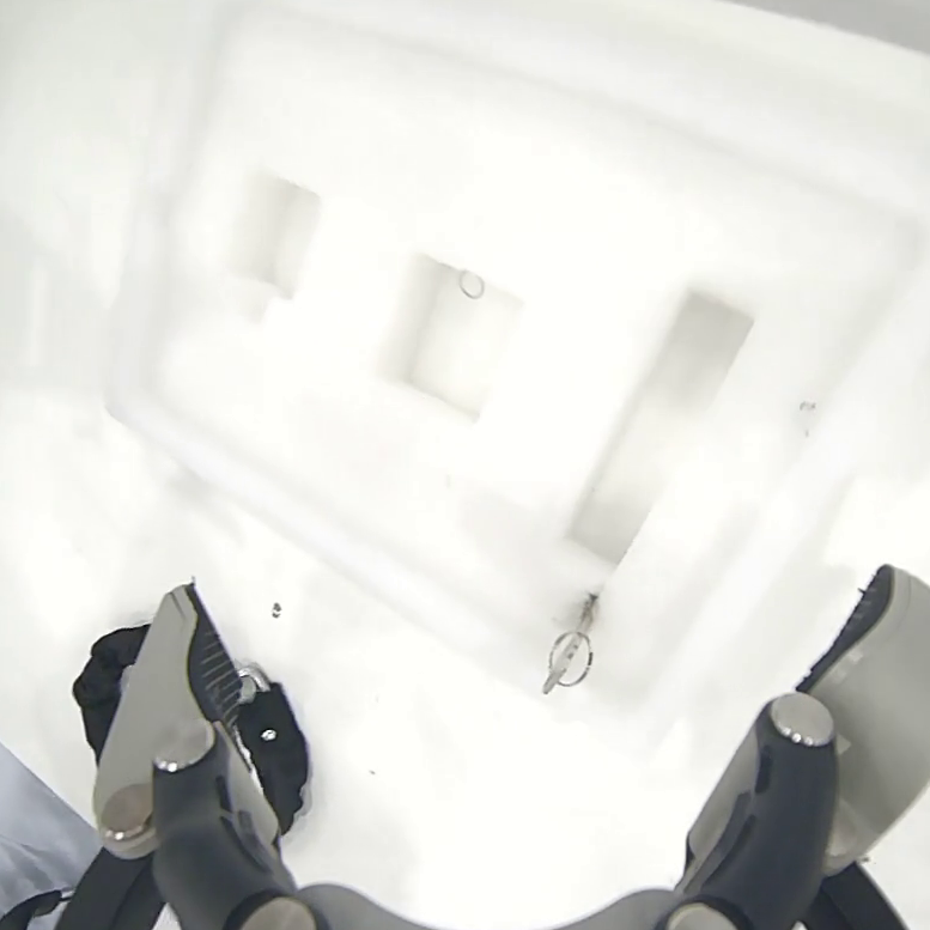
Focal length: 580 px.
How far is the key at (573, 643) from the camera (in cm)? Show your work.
Real size ~ 3.7 cm
Opposite edges: (563, 687), (585, 598)
Size in the image = sqrt((585 - 563)**2 + (687 - 598)**2) = 92 px
Depth = focal length * real size / size in the image = 580 * 3.7 / 92 = 23.3 cm
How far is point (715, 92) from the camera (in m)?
0.160
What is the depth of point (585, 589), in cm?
21.4
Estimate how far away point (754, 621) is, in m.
0.224
